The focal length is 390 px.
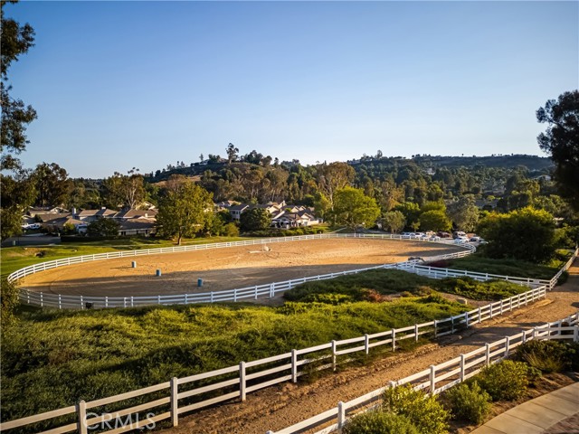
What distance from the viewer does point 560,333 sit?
1403 centimetres

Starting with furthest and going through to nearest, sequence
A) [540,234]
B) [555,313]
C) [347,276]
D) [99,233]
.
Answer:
[99,233] → [540,234] → [347,276] → [555,313]

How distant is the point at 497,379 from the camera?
9797 millimetres

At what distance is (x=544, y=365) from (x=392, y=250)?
139 feet

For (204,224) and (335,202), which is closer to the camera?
(204,224)

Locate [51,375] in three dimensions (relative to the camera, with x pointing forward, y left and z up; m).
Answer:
(9.34, 5.75, -3.83)

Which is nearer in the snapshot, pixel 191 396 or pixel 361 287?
pixel 191 396

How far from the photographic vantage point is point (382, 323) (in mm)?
14641

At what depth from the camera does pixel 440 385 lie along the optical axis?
32.7 ft

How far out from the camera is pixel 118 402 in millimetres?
7961

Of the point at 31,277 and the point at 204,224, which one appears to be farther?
the point at 204,224

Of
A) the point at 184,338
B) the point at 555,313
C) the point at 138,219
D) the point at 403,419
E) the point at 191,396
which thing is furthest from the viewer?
the point at 138,219

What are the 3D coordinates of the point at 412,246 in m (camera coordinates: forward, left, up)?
(57.00, -18.17, -4.33)

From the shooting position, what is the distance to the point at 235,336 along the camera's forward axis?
38.0 ft

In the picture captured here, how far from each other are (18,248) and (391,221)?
200 feet

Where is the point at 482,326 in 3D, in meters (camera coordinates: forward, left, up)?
(17.00, -8.47, -4.82)

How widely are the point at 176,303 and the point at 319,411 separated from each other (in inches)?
624

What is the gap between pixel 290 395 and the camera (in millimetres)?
9242

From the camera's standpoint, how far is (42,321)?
1595 cm

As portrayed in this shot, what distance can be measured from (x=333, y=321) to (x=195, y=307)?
7.38 meters

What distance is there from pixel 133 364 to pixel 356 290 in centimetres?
1538

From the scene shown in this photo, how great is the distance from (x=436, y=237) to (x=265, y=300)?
162 feet

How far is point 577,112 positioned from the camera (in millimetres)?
28125
